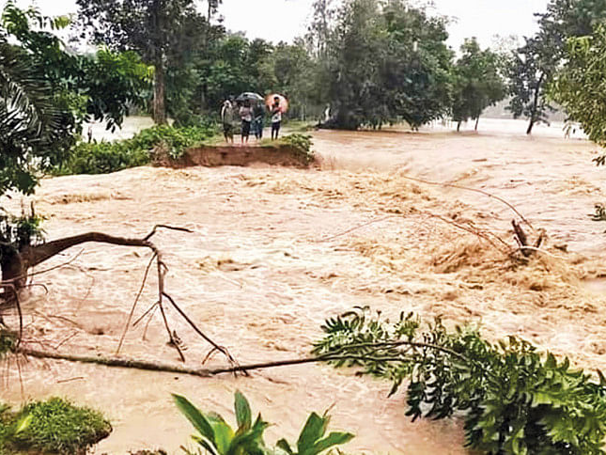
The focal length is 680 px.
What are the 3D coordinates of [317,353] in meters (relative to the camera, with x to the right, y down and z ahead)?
(0.10, 0.93, 5.06)

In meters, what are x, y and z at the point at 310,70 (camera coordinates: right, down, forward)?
(0.30, -6.29, 27.19)

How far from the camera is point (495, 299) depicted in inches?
274

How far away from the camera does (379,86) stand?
27.3 m

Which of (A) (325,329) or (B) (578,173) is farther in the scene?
(B) (578,173)

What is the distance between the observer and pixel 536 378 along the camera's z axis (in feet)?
10.9

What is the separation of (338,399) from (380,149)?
17.4 m

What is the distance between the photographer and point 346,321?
5394 millimetres

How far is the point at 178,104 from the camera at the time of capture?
26319 mm

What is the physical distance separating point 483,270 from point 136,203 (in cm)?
739

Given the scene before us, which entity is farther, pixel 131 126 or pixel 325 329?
pixel 131 126

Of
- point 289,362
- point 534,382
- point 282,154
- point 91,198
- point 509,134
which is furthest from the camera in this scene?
point 509,134

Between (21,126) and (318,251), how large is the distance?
16.7 feet

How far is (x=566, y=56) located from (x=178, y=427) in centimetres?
789

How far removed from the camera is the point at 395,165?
60.6 feet

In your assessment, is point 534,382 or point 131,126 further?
point 131,126

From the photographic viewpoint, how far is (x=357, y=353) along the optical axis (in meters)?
4.80

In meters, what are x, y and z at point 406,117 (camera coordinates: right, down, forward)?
(4.28, -4.54, 28.43)

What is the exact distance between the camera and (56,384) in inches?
170

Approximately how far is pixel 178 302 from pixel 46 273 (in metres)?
1.73

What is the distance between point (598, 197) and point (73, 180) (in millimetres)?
11231

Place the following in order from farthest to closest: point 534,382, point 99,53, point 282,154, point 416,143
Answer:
point 416,143, point 282,154, point 99,53, point 534,382

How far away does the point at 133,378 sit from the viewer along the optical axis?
438 centimetres
